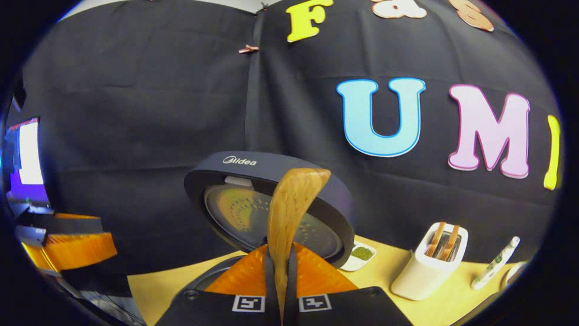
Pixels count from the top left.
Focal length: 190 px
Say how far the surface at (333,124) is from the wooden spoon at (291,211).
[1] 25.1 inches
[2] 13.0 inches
1
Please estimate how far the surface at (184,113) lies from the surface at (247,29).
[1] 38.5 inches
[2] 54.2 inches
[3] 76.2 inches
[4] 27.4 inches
4
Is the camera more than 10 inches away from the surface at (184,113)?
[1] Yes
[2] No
1
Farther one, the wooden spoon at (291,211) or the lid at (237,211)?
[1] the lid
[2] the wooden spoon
1
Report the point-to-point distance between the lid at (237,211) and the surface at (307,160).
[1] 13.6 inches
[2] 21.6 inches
2
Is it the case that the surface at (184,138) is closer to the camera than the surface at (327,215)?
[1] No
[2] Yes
1
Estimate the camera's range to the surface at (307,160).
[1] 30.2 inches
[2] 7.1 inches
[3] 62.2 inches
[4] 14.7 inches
1
